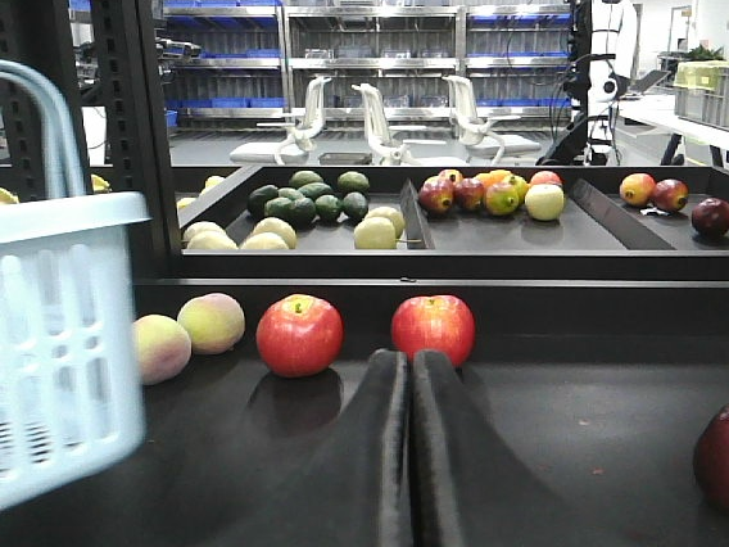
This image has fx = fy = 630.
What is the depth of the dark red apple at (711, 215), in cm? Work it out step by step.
Actual size ≈ 7.0 cm
Edges: (700, 204), (726, 230)
Apparent size = √((726 - 700)² + (230 - 204)²) = 37 px
Depth = focal length · actual size / apparent size = 630 · 7.0 / 37 = 119.2 cm
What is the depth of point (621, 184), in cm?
161.8
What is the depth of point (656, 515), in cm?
52.3
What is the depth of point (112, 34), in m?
0.788
